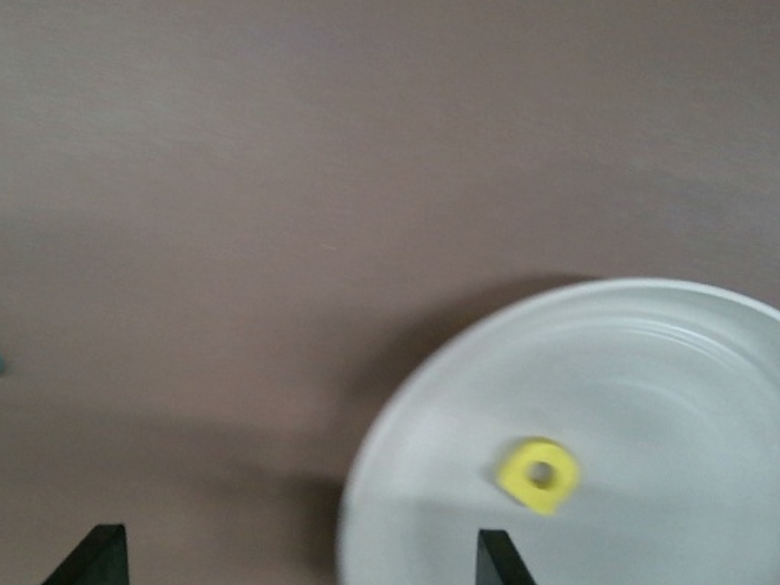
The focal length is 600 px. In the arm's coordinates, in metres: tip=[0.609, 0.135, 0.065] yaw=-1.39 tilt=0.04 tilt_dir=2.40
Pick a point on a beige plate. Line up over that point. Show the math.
Beige plate: pixel (711, 355)
Where the gripper would land: (322, 454)
Offset right in the image ≈ 0.141 m
Offset up in the image ≈ 0.041 m
Image right, in the arm's axes = (cos(yaw), sin(yaw)) = (cos(-1.39), sin(-1.39)) = (0.180, -0.984)
Image up, in the arm's axes = (-sin(yaw), cos(yaw)) = (0.984, 0.180)
Move = offset right × image right + offset up × image up = 0.141 × (0.180, -0.984) + 0.041 × (0.984, 0.180) = (0.066, -0.131) m
New position = tip + move = (0.609, 0.135) + (0.066, -0.131) = (0.675, 0.004) m
Distance to move = √(0.066² + (-0.131)²) = 0.147 m
Lined up to begin with (within 0.02 m)? 0.147 ≥ 0.02, so no
